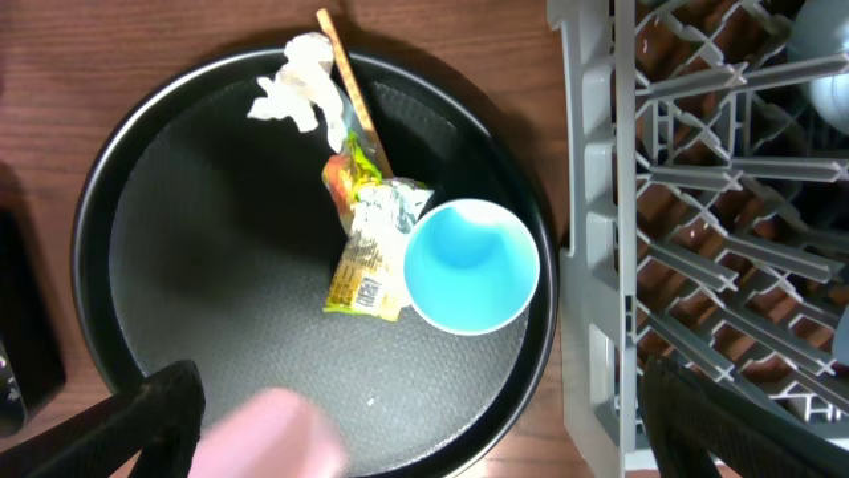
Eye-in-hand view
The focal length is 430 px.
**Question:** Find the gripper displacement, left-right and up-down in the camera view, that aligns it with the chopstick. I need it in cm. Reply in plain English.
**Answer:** Shift it 5.4 centimetres left and 6.1 centimetres up.

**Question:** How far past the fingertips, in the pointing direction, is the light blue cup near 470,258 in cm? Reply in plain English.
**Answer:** Roughly 20.5 centimetres.

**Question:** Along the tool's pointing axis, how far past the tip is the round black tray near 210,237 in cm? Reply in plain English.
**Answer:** About 22.6 centimetres along the axis.

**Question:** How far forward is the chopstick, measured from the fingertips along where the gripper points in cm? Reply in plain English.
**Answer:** Roughly 22.3 centimetres.

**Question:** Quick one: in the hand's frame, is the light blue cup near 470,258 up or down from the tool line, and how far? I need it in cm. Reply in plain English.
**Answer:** Move the gripper 7.2 centimetres down.

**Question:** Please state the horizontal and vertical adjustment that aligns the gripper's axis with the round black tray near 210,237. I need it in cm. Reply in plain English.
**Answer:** It's 16.3 centimetres left and 6.5 centimetres down.

